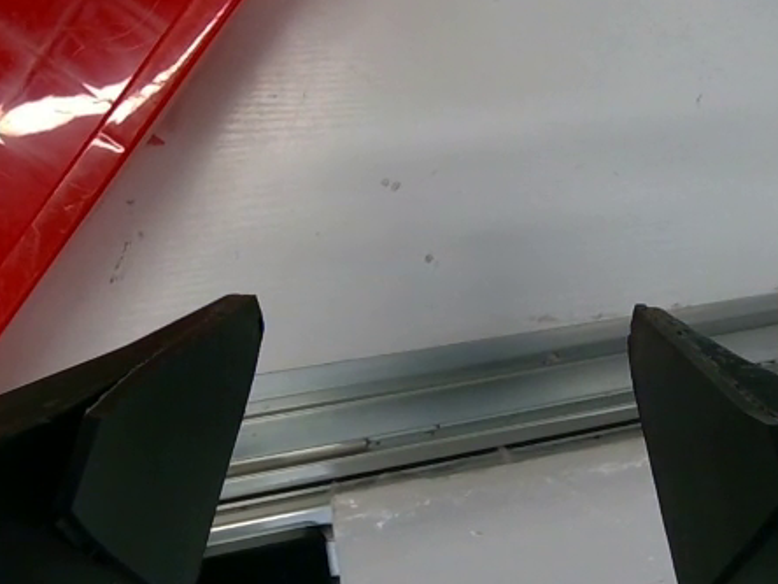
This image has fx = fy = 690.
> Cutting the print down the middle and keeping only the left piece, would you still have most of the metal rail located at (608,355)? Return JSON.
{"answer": "no"}
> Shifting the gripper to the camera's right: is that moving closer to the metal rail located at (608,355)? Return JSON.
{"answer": "yes"}
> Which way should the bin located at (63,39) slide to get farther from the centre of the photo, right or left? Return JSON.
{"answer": "left"}
